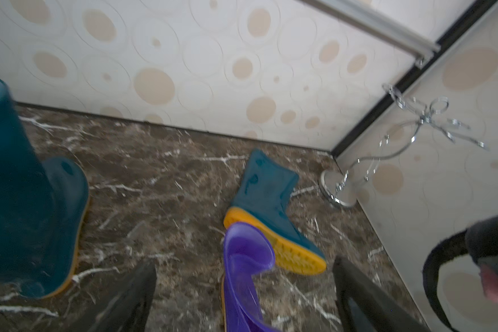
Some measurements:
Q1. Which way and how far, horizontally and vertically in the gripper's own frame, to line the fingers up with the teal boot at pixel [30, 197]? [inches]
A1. 10.7 in left and 2.4 in down

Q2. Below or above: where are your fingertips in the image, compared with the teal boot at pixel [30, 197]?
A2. below

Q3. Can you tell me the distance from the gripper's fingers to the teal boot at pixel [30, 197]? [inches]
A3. around 12.2 in

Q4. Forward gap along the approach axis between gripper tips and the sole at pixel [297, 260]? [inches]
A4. around 8.4 in

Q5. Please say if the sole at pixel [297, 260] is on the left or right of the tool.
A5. right

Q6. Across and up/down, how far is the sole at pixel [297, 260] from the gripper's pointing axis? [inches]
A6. 4.6 in right and 10.8 in down

